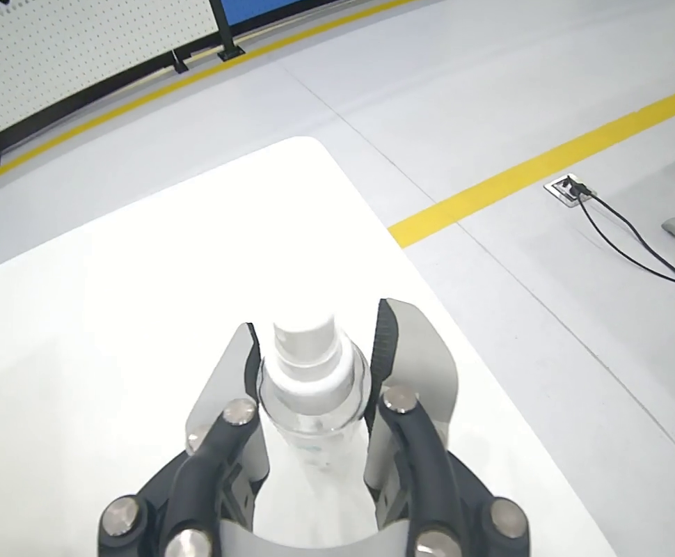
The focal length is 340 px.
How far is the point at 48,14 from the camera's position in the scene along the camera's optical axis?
4.858ft

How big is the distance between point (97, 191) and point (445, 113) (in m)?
1.492

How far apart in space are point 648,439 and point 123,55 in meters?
2.567

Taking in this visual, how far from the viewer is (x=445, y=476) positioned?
68mm

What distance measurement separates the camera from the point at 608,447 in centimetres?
69.6

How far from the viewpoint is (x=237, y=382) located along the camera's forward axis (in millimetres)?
94

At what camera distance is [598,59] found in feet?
5.006

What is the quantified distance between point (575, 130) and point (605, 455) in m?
1.149

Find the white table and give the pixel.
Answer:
[102,278]

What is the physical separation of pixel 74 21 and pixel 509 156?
2.035 meters

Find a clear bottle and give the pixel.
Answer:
(312,390)

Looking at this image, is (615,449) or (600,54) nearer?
(615,449)

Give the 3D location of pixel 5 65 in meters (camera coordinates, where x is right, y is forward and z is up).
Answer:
(-1.571, 1.512, 1.020)

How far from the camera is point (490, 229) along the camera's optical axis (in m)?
1.070

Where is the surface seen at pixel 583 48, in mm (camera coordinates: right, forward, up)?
(1141, 1587, 1070)

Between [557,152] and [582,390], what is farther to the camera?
[557,152]

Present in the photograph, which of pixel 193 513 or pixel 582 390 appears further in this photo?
pixel 582 390

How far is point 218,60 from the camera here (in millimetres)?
1919

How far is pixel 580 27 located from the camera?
1698 millimetres
